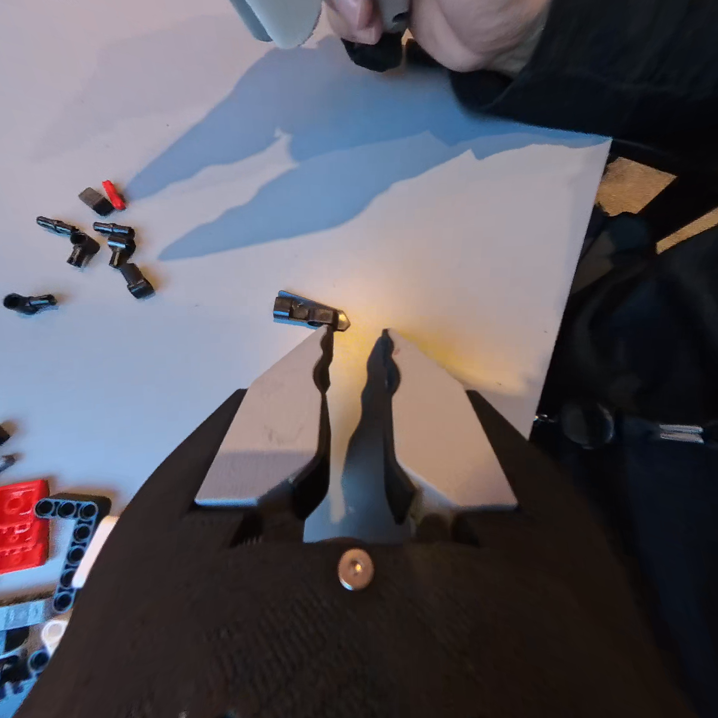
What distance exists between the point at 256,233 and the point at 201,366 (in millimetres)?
74

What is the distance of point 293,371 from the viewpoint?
10.1 cm

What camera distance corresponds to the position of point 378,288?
16.3 cm

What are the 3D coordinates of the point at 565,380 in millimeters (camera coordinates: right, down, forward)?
(136, 14, 199)

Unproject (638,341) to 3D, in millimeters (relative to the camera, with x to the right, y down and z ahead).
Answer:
(169, -11, 182)

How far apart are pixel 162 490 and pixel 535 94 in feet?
0.824

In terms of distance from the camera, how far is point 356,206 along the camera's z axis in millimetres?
169

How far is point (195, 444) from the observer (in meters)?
0.076

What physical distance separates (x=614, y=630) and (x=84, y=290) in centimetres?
20.9

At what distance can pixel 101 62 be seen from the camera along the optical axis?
16.4 centimetres

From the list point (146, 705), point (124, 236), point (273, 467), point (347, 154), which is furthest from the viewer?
point (347, 154)

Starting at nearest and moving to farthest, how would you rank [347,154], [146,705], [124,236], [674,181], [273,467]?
[146,705], [273,467], [124,236], [347,154], [674,181]

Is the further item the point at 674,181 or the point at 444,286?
the point at 674,181

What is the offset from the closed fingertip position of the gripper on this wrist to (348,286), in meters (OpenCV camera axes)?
(-0.005, -0.024, 0.008)

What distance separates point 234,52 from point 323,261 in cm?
13.8

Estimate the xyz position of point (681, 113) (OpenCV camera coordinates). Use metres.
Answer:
(0.201, -0.153, 0.188)

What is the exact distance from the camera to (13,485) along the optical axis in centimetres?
12.2

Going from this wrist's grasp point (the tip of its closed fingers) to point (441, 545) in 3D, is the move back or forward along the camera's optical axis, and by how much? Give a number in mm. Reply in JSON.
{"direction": "back", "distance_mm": 99}

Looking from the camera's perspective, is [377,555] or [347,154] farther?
[347,154]

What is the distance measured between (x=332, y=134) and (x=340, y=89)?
0.107ft

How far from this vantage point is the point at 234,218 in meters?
0.159

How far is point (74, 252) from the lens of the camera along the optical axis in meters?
0.139

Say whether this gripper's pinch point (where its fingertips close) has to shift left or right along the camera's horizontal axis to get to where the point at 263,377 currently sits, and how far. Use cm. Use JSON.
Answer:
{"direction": "left", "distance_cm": 3.1}

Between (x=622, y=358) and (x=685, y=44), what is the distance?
0.167 meters

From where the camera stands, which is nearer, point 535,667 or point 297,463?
point 535,667

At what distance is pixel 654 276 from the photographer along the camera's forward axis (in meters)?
0.190

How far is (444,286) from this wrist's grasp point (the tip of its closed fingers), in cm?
5.7
